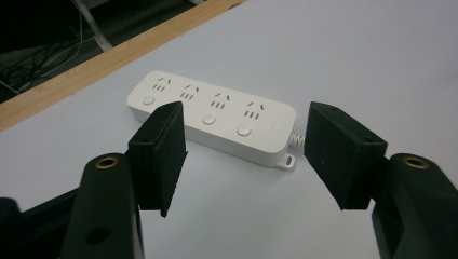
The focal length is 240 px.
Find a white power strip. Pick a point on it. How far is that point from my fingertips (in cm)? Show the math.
Where the fingertips would meet: at (250, 133), depth ≈ 11.2 cm
White power strip: at (238, 122), depth ≈ 26.0 cm
Forward = object depth − fingertip depth = 26.0 − 11.2 = 14.8 cm
Right of the fingertips ≈ 0.0 cm
Down from the fingertips ≈ -1.0 cm
Total distance = √(forward² + right² + down²) = √(14.8² + 0.0² + (-1.0)²) = 14.8 cm
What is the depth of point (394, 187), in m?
0.07
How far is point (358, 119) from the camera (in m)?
0.28
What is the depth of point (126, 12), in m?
1.70
